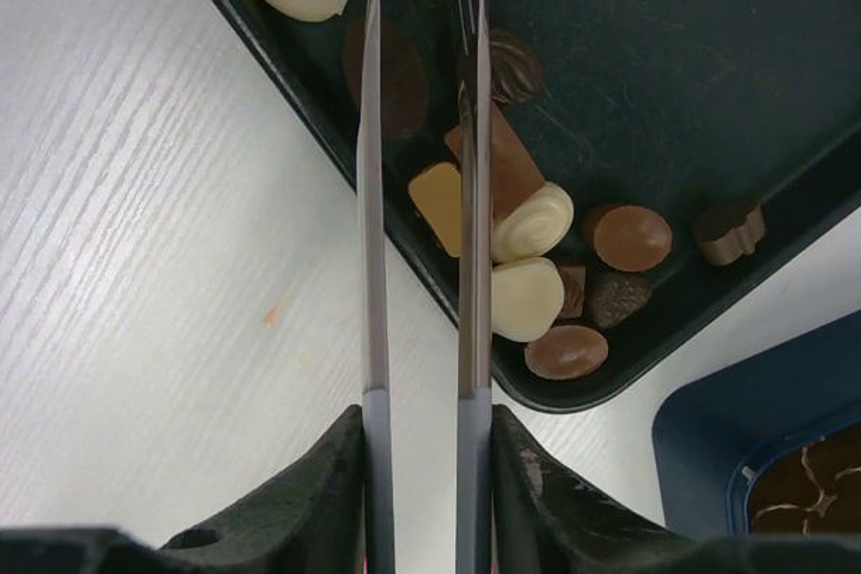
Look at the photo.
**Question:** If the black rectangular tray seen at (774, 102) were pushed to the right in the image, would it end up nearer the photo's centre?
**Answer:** No

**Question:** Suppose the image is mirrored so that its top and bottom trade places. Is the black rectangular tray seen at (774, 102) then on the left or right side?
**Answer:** Right

